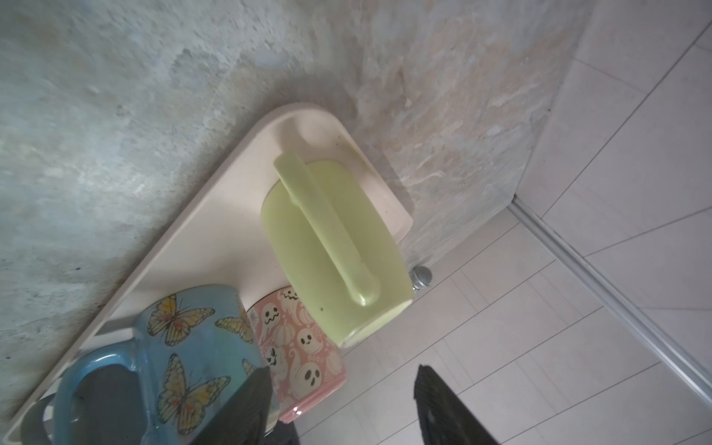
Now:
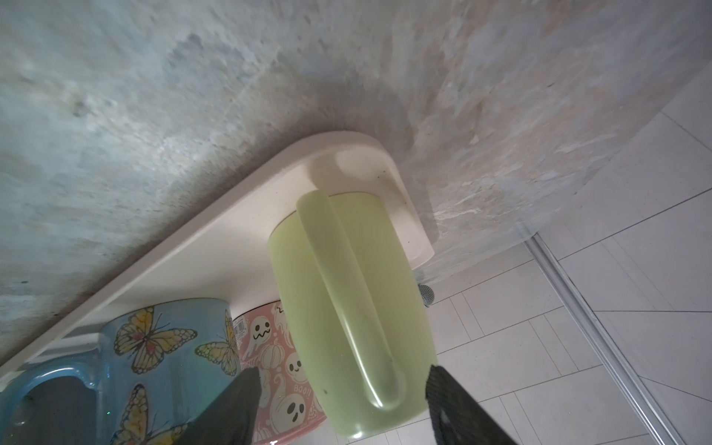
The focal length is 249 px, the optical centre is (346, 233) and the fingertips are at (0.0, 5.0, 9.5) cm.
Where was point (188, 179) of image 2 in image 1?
[192, 160]
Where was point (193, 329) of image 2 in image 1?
[210, 308]
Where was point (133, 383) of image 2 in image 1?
[168, 354]
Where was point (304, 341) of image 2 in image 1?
[302, 285]
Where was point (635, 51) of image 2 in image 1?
[510, 11]
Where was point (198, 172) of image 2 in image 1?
[199, 153]
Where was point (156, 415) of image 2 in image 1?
[191, 374]
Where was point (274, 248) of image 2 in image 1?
[265, 215]
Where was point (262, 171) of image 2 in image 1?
[242, 142]
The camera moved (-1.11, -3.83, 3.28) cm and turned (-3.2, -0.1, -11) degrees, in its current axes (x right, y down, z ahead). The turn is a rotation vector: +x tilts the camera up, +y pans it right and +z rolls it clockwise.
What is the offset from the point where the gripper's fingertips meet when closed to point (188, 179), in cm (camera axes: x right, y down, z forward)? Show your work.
In image 1: (192, 160)
Lens distortion: small
Corrected for the turn = (192, 160) rotated by (3.2, 0.1, 11) degrees = (208, 116)
Shift in y = 116 - 179 = -63 px
Pixels from centre = 116 - 233 = -117 px
Depth = (focal length * move down - pixels from centre * move ahead) / shift = (249 * (-3.83) - (-117) * 3.28) / (-63) = (-953.67 - (-383.76)) / (-63) = -569.91 / (-63) = 9.0 cm
Right of the camera = (x - centre x) * depth / focal length = (188 - 346) * 9.0 / 249 = -5.7 cm
Down from the camera = (y - centre y) * depth / focal length = (179 - 233) * 9.0 / 249 = -2.0 cm
From the fingertips = (right, down, depth) - fingertips = (-5.7, -2.0, 9.0) - (0.0, 5.0, 9.5) = (-5.7, -7.0, -0.5) cm
If I closed now, would that point be between the fingertips? no
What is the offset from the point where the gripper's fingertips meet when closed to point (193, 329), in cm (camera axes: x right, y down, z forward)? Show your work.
In image 1: (210, 308)
Lens distortion: small
Corrected for the turn = (210, 308) rotated by (3.2, 0.1, 11) degrees = (202, 266)
Shift in y = 266 - 329 = -63 px
Pixels from centre = 266 - 233 = 33 px
Depth = (focal length * move down - pixels from centre * move ahead) / shift = (249 * (-3.83) - 33 * 3.28) / (-63) = (-953.67 - 108.24) / (-63) = -1061.91 / (-63) = 16.9 cm
Right of the camera ~ -10.4 cm
Down from the camera ~ 6.1 cm
From the fingertips = (right, down, depth) - fingertips = (-10.4, 6.1, 16.9) - (0.0, 5.0, 9.5) = (-10.4, 1.1, 7.4) cm
If I closed now, would that point be between the fingertips? no
